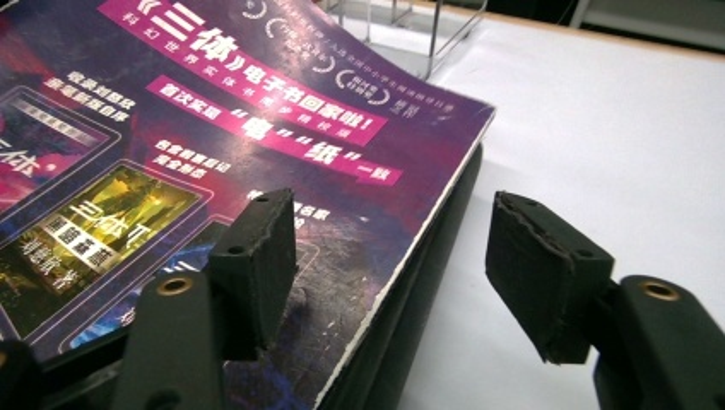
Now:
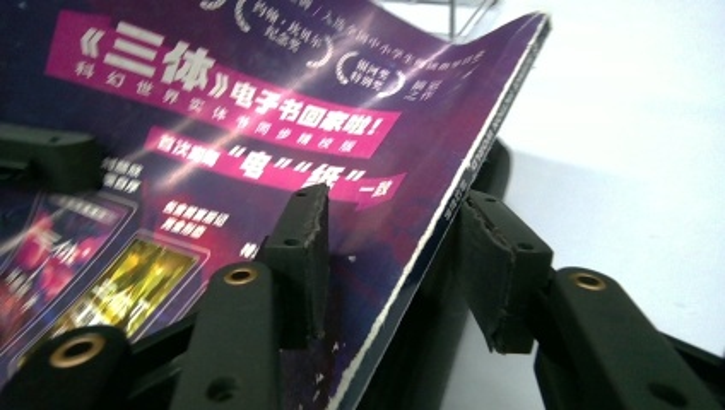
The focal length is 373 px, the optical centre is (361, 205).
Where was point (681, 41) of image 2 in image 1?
[614, 88]
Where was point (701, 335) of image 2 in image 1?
hidden
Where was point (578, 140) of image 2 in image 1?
[535, 153]
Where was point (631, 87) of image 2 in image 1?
[577, 117]
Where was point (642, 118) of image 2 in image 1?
[585, 142]
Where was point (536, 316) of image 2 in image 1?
on the gripper
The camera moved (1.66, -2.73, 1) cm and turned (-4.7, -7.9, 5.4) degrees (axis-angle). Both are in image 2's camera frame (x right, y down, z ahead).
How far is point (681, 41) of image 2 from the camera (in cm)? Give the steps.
In image 1: (614, 88)
Lens distortion: small
With the camera's turn undone = (614, 88) rotated by (4.7, 7.9, -5.4) degrees = (692, 8)
Shift in y = 8 - 41 = -33 px
Pixels from centre = 8 - 205 = -197 px
Depth = (focal length · move down - pixels from centre · move ahead) / shift = (373 · (-2.73) - (-197) · 1) / (-33) = (-1018.29 - (-197)) / (-33) = -821.29 / (-33) = 24.9 cm
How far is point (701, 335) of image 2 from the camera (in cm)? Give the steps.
In image 1: hidden, so can't triangulate
Depth by eye ≈ 13.4 cm
